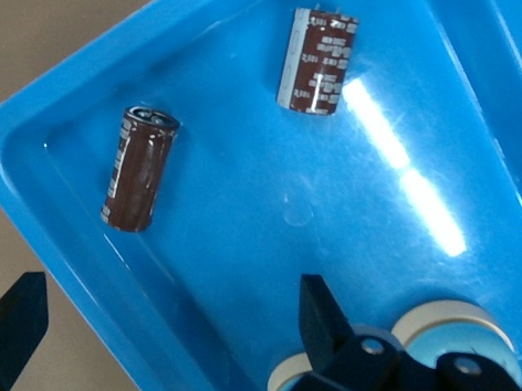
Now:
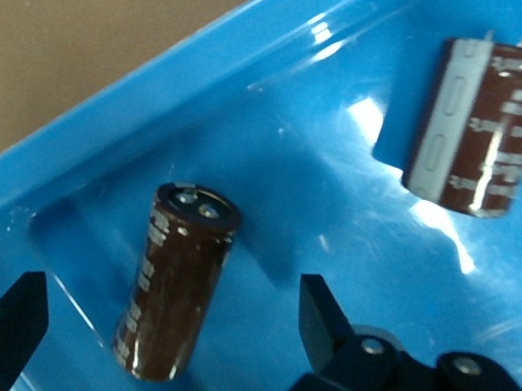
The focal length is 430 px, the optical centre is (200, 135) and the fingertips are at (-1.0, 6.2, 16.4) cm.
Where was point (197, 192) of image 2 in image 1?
[152, 112]
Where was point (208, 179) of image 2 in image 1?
[160, 104]
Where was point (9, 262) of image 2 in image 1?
[32, 160]
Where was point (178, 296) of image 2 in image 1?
[139, 172]
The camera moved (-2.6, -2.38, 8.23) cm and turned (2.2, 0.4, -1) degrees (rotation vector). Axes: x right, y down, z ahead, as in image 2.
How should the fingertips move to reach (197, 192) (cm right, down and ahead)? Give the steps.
Match in image 1: (152, 112)
Lens distortion: small
Corrected for the turn = (152, 112) rotated by (-2.2, -0.4, 1) degrees = (149, 128)
Parallax in y = 128 - 192 = -64 px
Pixels from centre = 128 - 135 = -7 px
Depth = (focal length × move down - pixels from centre × move ahead) / parallax = (430 × (-2.38) - (-7) × 8.23) / (-64) = (-1023.4 - (-57.61)) / (-64) = -965.79 / (-64) = 15.1 cm
Right of the camera = (x - centre x) × depth / focal length = (197 - 200) × 15.1 / 430 = -0.1 cm
Down from the camera = (y - centre y) × depth / focal length = (192 - 135) × 15.1 / 430 = 2.0 cm
From the fingertips = (right, down, depth) - fingertips = (-0.1, 2.0, 15.1) - (-1.0, 6.2, 16.4) = (0.9, -4.2, -1.3) cm
Between the fingers? no
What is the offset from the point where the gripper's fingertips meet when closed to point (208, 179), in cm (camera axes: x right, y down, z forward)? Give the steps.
Match in image 1: (160, 104)
Lens distortion: small
Corrected for the turn = (160, 104) rotated by (-2.2, -0.4, 1) degrees = (157, 120)
Parallax in y = 120 - 179 = -59 px
Pixels from centre = 120 - 135 = -15 px
Depth = (focal length × move down - pixels from centre × move ahead) / parallax = (430 × (-2.38) - (-15) × 8.23) / (-59) = (-1023.4 - (-123.45)) / (-59) = -899.95 / (-59) = 15.3 cm
Right of the camera = (x - centre x) × depth / focal length = (208 - 200) × 15.3 / 430 = 0.3 cm
Down from the camera = (y - centre y) × depth / focal length = (179 - 135) × 15.3 / 430 = 1.6 cm
From the fingertips = (right, down, depth) - fingertips = (0.3, 1.6, 15.3) - (-1.0, 6.2, 16.4) = (1.3, -4.6, -1.1) cm
Between the fingers? no
